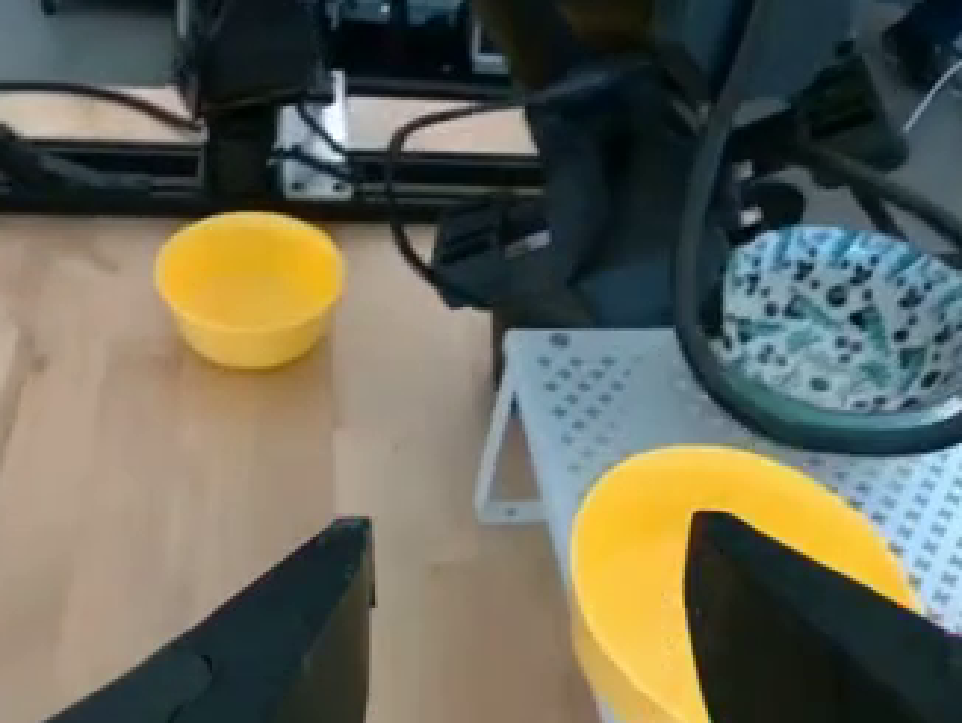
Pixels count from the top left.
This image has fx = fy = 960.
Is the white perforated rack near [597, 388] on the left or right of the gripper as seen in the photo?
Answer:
right
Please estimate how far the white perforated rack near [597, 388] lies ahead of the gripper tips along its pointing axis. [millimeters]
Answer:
~320 mm
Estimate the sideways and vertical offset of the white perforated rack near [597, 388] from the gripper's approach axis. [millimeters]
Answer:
right: 66 mm, down: 99 mm
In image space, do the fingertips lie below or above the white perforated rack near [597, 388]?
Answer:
below
